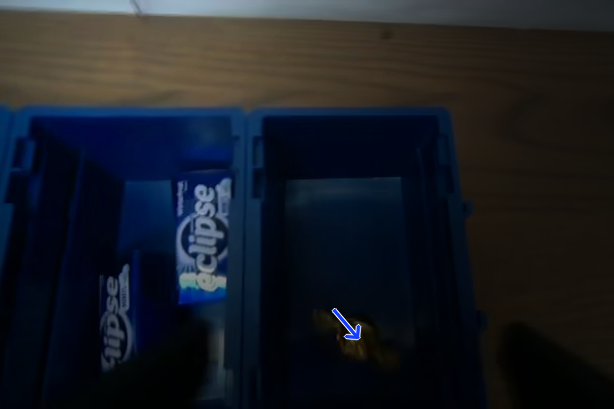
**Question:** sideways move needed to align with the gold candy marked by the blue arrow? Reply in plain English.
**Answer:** Centering the tool tip on the gold candy marked by the blue arrow calls for a sideways translation of 0.4 centimeters left.

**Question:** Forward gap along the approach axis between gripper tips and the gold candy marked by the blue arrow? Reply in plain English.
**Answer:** Along the tool axis, the gold candy marked by the blue arrow sits beyond the tool tip by 8.0 centimeters.

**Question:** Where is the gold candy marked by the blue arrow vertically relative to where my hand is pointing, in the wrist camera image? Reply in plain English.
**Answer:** The vertical component of the gold candy marked by the blue arrow's offset from the gripper axis, in the wrist image, is 9.4 centimeters down.

